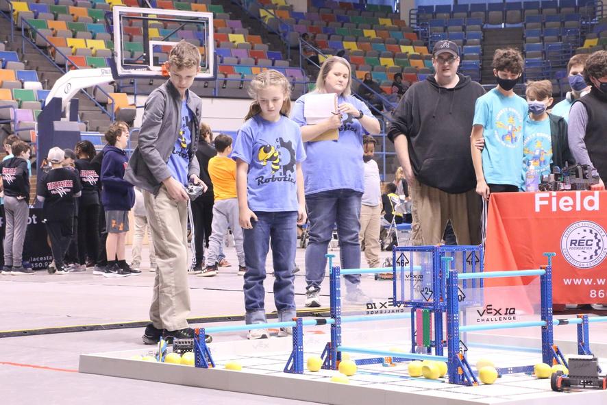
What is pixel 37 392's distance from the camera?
6.43m

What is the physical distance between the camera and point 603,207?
32.7 feet

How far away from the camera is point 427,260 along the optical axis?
6.93 meters

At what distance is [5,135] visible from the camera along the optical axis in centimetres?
2773

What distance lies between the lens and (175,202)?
8.68m

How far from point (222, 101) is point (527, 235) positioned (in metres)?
25.4

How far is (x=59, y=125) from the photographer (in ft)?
71.9

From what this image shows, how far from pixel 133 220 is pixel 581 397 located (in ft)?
79.0

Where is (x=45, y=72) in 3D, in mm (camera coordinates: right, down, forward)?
(-5519, -2771, 33645)

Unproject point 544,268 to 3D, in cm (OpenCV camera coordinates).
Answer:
(108, 30, 700)

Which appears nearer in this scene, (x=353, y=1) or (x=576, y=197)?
(x=576, y=197)

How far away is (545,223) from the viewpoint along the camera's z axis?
10.3 m

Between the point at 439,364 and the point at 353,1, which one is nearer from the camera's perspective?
the point at 439,364

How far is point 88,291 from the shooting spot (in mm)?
14434

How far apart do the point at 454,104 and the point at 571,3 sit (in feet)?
130

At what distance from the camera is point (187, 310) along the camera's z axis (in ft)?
28.2

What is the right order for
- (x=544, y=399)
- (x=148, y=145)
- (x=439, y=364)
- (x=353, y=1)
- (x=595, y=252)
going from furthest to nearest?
(x=353, y=1)
(x=595, y=252)
(x=148, y=145)
(x=439, y=364)
(x=544, y=399)

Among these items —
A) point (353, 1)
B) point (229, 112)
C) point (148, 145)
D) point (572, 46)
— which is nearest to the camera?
point (148, 145)

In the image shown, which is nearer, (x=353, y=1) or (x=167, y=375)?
(x=167, y=375)

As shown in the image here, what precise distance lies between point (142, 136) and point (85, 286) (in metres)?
7.04

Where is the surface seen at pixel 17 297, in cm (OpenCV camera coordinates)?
(-247, 82, 1360)

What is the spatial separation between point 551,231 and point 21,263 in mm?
10013

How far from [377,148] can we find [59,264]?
20.2m
